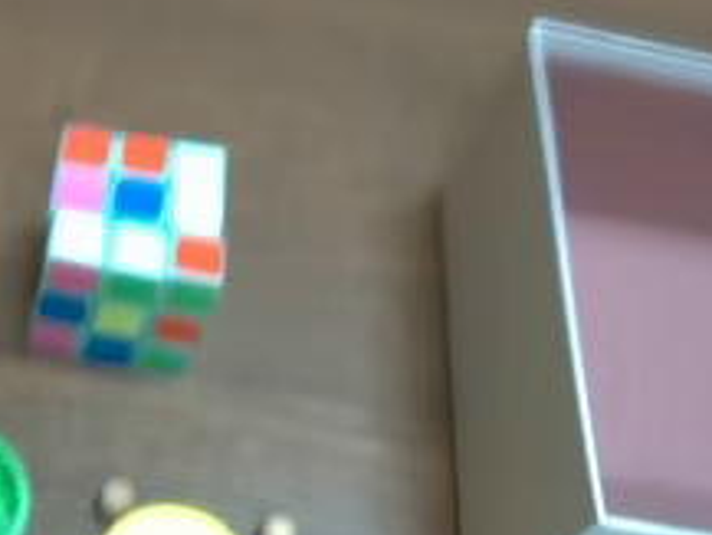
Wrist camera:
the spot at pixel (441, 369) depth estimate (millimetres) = 407
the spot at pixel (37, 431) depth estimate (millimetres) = 342
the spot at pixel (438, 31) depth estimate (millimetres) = 524
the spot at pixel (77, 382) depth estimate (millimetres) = 357
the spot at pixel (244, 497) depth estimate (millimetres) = 352
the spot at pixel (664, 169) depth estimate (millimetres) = 451
